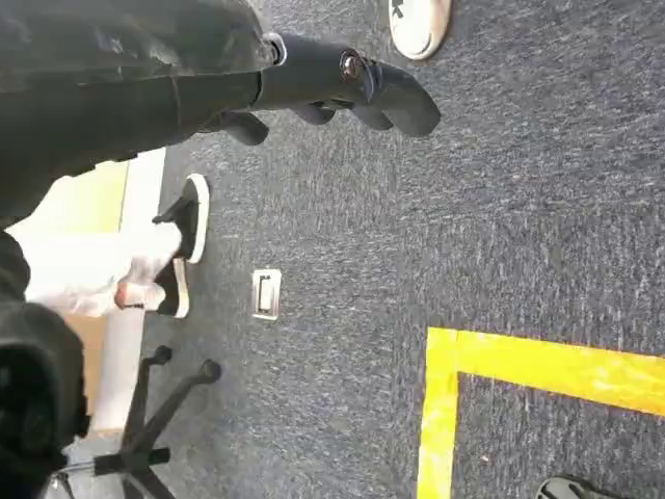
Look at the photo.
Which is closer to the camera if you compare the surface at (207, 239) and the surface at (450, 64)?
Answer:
the surface at (450, 64)
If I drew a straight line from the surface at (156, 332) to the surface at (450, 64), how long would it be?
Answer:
49.6 inches
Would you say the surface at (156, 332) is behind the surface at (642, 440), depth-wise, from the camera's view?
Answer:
yes
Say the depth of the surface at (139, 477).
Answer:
45.5 inches
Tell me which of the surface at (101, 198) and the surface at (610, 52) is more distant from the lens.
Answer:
the surface at (101, 198)
